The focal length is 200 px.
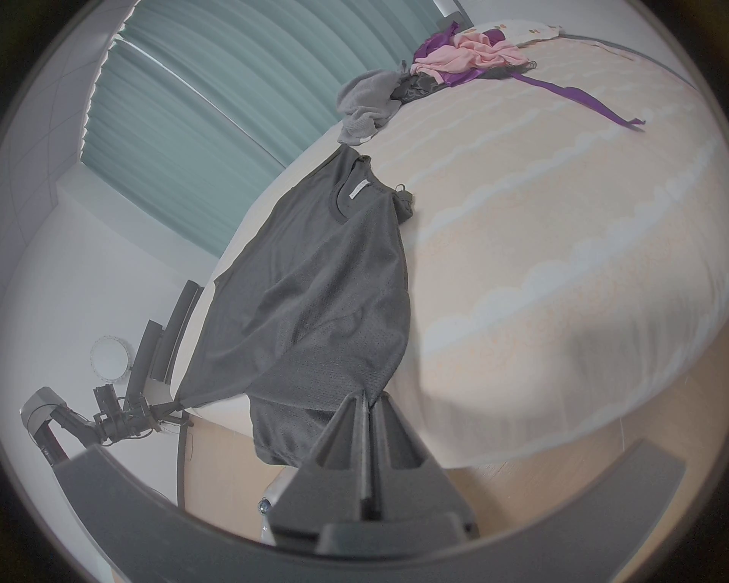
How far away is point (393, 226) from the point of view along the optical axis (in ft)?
0.458

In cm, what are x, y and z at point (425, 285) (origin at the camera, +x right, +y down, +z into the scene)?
(3.8, -0.4, 11.8)

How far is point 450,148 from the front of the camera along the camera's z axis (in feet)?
0.556

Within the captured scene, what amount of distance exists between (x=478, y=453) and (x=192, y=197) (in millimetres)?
2659

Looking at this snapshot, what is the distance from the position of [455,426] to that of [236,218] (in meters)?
2.496

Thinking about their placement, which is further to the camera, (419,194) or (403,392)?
(419,194)

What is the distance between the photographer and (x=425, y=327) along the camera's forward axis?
0.349ft

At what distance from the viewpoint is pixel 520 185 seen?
0.103m

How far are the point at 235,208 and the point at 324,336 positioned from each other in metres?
2.324

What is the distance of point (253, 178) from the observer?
5.024 feet

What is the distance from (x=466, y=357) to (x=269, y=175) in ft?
6.645

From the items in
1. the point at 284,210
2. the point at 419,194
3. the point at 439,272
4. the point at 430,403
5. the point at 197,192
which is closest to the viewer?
the point at 430,403

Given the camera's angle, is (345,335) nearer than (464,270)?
No

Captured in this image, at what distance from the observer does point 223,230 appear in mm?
1995

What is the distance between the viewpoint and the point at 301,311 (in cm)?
16.3

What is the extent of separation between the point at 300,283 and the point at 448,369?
0.157 meters

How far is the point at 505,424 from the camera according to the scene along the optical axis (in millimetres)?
66

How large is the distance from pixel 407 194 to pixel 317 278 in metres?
0.111

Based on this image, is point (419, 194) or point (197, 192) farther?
point (197, 192)

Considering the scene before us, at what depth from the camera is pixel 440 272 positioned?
116mm

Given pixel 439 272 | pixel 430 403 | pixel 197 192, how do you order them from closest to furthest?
pixel 430 403 < pixel 439 272 < pixel 197 192

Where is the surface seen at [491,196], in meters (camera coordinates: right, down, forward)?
(0.089, -0.067, 0.115)

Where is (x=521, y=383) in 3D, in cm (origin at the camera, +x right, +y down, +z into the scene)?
(6.9, 4.0, 6.7)
